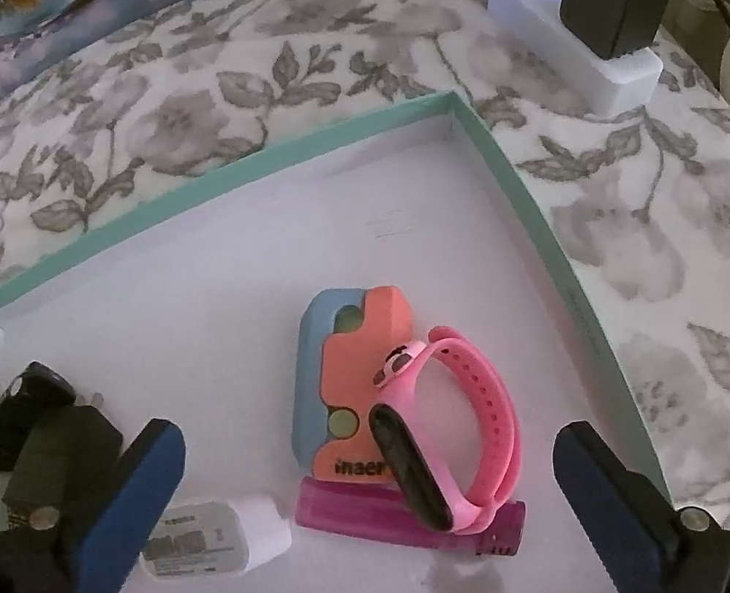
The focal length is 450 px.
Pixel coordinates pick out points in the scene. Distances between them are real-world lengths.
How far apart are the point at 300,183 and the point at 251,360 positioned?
0.084m

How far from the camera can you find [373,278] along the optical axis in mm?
186

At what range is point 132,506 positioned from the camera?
76 mm

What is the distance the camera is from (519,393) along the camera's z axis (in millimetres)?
160

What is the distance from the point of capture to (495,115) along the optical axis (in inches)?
8.34

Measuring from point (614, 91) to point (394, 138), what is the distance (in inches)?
4.72

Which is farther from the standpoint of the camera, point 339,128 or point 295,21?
point 295,21

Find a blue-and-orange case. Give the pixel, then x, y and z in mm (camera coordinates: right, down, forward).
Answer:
(349, 369), at (-5, 25, 153)

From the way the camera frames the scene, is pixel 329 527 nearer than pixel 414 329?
Yes

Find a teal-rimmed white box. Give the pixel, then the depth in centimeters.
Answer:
(502,167), 17.0 centimeters

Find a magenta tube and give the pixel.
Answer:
[401, 518]

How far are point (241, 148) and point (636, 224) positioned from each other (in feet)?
0.666

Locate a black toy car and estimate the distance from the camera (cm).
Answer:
(16, 419), 15.7 cm

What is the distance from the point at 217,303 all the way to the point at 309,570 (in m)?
0.118

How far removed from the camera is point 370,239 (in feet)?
0.630

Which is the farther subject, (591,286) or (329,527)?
(591,286)

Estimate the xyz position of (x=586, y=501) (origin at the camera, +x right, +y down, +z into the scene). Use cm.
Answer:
(4.9, 4.6, 8.4)

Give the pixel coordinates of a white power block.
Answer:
(573,45)

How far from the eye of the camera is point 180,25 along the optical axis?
289 mm

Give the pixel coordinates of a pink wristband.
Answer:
[460, 426]

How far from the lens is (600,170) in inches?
7.60

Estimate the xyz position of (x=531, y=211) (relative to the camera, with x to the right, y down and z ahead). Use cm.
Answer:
(6.3, -3.2, 16.0)

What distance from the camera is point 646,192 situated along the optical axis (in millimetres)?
185
